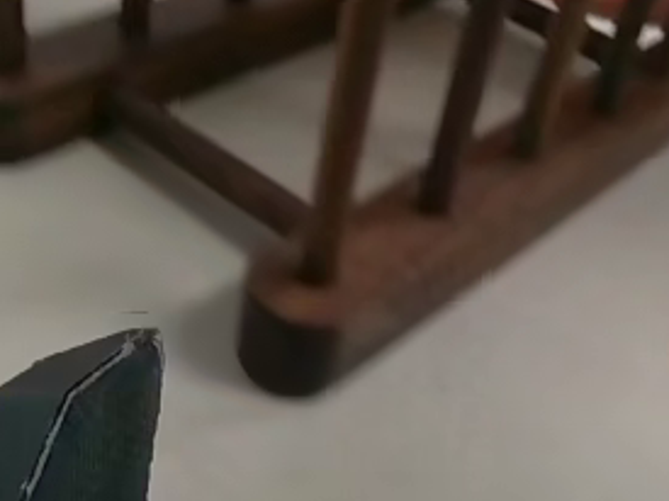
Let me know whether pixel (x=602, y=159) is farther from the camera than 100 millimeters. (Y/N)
Y
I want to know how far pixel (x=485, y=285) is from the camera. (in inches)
8.6 inches
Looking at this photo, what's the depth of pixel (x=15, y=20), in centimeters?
21.8 centimeters
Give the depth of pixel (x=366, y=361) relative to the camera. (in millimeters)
190 millimeters
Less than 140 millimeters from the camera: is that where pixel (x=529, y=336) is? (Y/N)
N
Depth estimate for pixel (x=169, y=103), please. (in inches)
10.2 inches
